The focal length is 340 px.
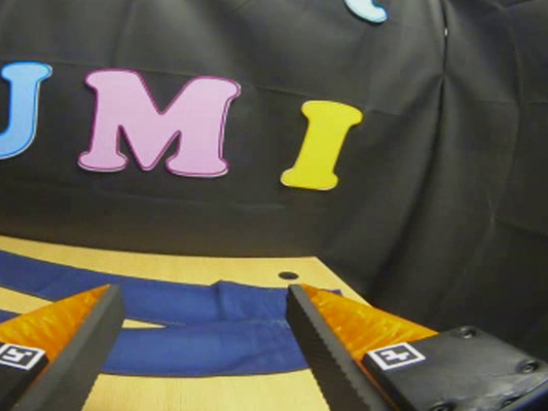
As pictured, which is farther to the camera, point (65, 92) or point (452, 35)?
point (452, 35)

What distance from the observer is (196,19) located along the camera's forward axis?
622 mm

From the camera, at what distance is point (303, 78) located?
749 mm

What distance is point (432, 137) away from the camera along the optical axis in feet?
2.965

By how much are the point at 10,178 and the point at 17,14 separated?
0.478 meters

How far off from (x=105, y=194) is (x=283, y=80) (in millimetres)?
545

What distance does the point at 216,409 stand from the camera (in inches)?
14.82

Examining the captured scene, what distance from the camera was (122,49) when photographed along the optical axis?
601 mm

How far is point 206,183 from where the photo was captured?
2.596 feet

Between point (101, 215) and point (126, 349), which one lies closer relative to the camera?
point (126, 349)

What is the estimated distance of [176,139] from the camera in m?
0.722

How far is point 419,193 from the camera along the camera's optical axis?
96.4cm

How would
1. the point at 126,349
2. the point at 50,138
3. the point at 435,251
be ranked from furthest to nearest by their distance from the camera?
the point at 435,251, the point at 50,138, the point at 126,349

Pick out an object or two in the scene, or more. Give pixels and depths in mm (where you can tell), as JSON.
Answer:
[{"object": "desk", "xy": [181, 409], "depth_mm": 362}, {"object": "jeans", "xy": [181, 348]}]

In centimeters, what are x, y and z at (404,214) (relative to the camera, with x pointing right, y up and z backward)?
(41.2, -4.1, -97.3)

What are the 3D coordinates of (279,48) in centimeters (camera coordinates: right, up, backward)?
(2.8, 41.9, -70.0)

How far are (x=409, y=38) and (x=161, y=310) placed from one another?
3.380 feet

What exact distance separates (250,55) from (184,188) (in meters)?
0.401
